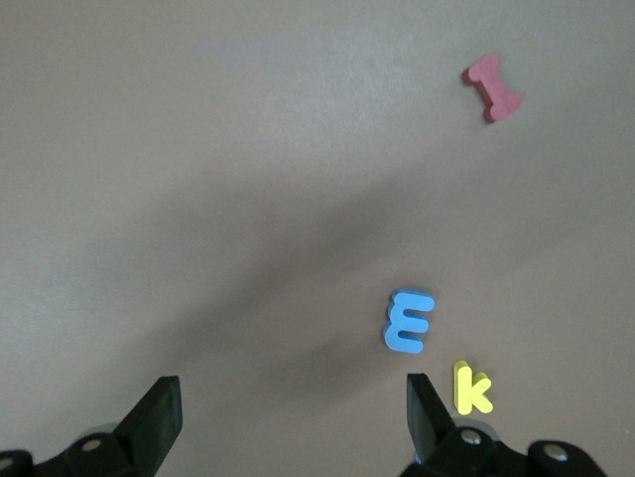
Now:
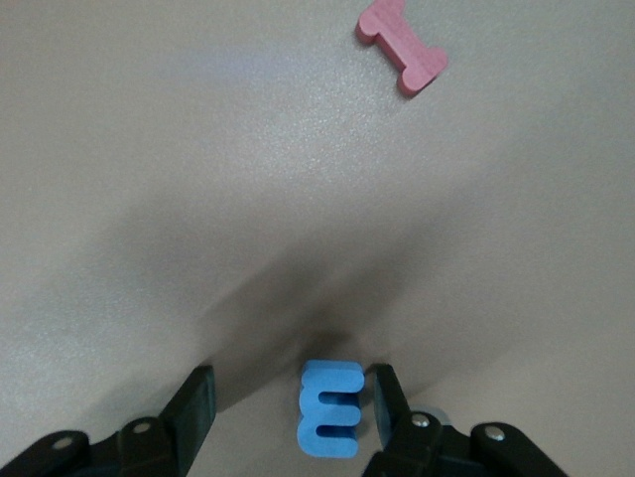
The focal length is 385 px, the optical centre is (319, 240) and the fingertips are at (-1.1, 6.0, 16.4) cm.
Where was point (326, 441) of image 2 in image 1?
[403, 341]
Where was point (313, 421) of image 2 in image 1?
[396, 327]
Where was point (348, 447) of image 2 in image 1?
[417, 346]
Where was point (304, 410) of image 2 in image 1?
[392, 319]
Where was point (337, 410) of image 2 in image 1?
[414, 322]
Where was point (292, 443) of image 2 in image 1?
[378, 341]
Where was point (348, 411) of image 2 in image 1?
[421, 323]
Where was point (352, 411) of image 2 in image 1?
[423, 324]
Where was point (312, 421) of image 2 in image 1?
[396, 327]
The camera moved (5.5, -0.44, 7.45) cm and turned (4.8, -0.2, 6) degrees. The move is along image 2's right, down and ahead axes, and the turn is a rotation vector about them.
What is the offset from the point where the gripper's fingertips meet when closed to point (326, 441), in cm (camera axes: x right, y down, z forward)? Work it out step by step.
Match in image 1: (403, 341)
Lens distortion: small
Without the rotation = (403, 341) rotated by (-4.8, 0.2, -6) degrees = (419, 367)
Disparity in x = 419 - 326 = 93 px
Pixels from centre = 419 - 319 = 100 px
Depth = (focal length * move right - pixels from centre * move ahead) / disparity = (385 * 5.5 - 100 * 7.45) / 93 = (2117.5 - 745) / 93 = 1372.5 / 93 = 14.8 cm
Right of the camera = (x - centre x) * depth / focal length = (326 - 319) * 14.8 / 385 = 0.3 cm
Down from the camera = (y - centre y) * depth / focal length = (441 - 240) * 14.8 / 385 = 7.7 cm
Offset = (right, down, depth) - fingertips = (0.3, 7.7, 14.8) - (-1.1, 6.0, 16.4) = (1.4, 1.7, -1.6) cm
Between the fingers? maybe
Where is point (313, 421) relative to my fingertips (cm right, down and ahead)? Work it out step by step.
Match in image 1: (396, 327)
Lens distortion: small
Without the rotation = (396, 327) rotated by (-4.8, 0.2, -6) degrees = (410, 353)
Disparity in x = 410 - 313 = 97 px
Pixels from centre = 410 - 319 = 91 px
Depth = (focal length * move right - pixels from centre * move ahead) / disparity = (385 * 5.5 - 91 * 7.45) / 97 = (2117.5 - 677.95) / 97 = 1439.55 / 97 = 14.8 cm
Right of the camera = (x - centre x) * depth / focal length = (313 - 319) * 14.8 / 385 = -0.2 cm
Down from the camera = (y - centre y) * depth / focal length = (421 - 240) * 14.8 / 385 = 7.0 cm
Offset = (right, down, depth) - fingertips = (-0.2, 7.0, 14.8) - (-1.1, 6.0, 16.4) = (0.9, 1.0, -1.6) cm
Between the fingers? yes
